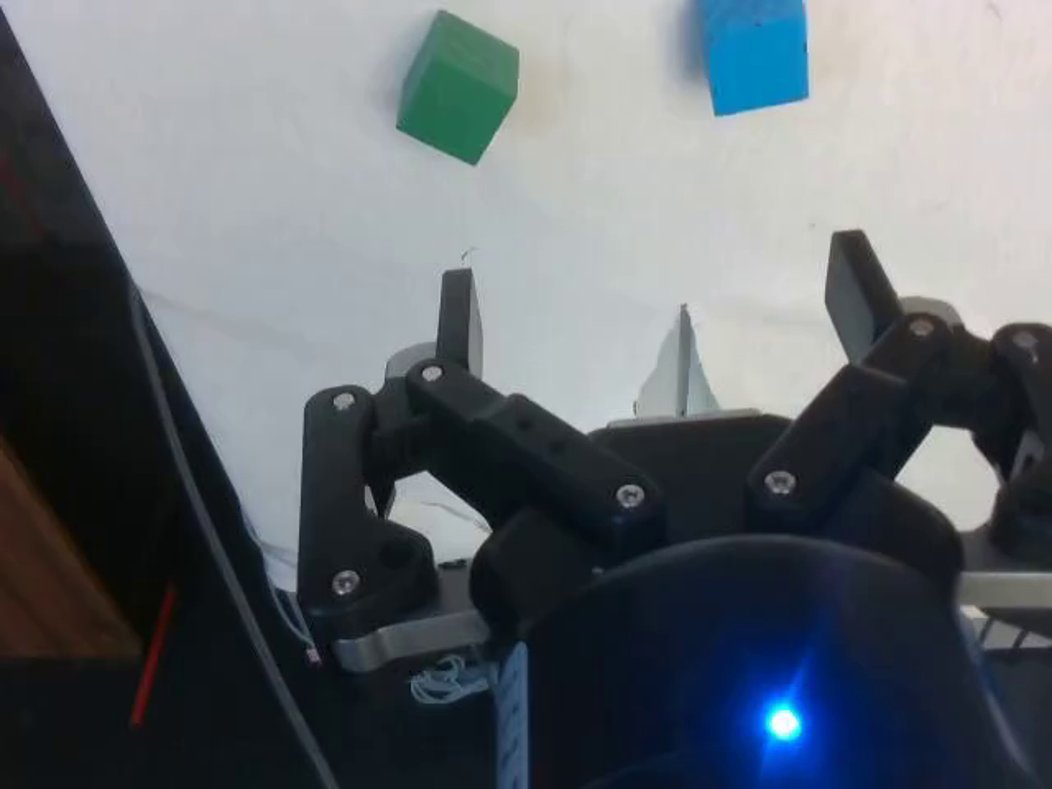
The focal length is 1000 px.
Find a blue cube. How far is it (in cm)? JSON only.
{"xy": [755, 53], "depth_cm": 50.8}
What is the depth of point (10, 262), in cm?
151.3
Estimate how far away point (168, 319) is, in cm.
72.3
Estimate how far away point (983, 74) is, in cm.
57.0
